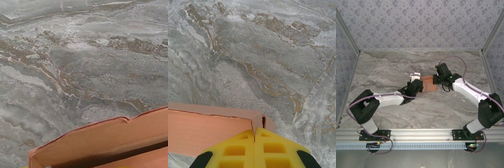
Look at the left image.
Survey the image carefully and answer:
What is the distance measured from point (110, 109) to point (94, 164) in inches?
5.62

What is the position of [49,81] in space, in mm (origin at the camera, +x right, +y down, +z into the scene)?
(-40, -2, 257)

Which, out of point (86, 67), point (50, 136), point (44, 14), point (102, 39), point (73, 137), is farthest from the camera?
point (44, 14)

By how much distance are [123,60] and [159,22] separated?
0.327 feet

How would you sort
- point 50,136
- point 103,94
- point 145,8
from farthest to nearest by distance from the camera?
point 145,8, point 103,94, point 50,136

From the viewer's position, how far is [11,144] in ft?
0.683

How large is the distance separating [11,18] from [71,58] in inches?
4.64

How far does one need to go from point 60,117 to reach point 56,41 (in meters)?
0.115

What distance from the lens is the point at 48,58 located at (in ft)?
0.916

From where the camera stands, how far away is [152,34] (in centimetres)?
31.9

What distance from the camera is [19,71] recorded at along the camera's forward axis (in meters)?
0.264

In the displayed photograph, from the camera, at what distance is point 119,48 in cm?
29.7

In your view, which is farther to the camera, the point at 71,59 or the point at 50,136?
the point at 71,59

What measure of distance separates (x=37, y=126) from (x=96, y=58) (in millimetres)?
114

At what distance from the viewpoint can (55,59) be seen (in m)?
0.278

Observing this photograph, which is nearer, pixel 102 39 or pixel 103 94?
pixel 103 94

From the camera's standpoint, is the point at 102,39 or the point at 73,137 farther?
the point at 102,39

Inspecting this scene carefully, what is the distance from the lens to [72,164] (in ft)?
0.301

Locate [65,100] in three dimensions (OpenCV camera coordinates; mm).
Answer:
(-21, 18, 243)

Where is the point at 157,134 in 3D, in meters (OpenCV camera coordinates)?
(0.030, 0.021, 0.093)

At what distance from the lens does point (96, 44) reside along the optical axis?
299 mm

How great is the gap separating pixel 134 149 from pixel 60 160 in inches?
1.30

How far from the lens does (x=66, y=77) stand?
0.863 feet
